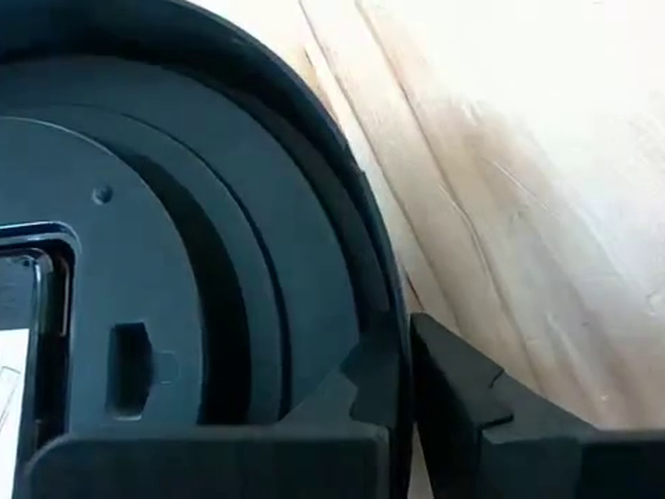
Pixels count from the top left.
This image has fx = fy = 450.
Work out how far the round black plastic disc at (180, 277) is from the camera's viewpoint. In metres, please.
Answer: 0.103 m
depth of pixel (658, 405)
In metres, please.
Answer: 0.079 m
How far into the scene is pixel (516, 312), counting from the camera (metres)?
Answer: 0.099 m
Estimate depth: pixel (509, 465). In metres, please.
Answer: 0.048 m
